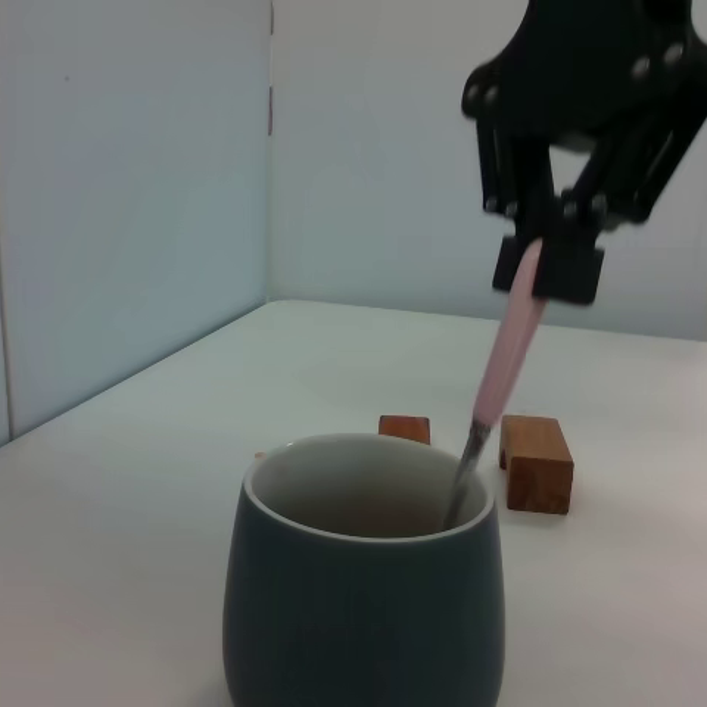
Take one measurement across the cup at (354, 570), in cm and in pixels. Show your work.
Real size: about 8.1 cm
Edge pixels: (227, 570), (501, 570)
Size in the image = 501 - 227 = 274 px
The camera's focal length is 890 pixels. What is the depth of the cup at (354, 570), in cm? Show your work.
Depth = focal length * real size / size in the image = 890 * 8.1 / 274 = 26.3 cm
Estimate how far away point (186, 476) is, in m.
0.497
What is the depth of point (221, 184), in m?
0.753
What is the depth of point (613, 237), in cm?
75.8
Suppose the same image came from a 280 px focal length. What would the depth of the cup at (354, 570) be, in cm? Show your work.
Depth = focal length * real size / size in the image = 280 * 8.1 / 274 = 8.3 cm
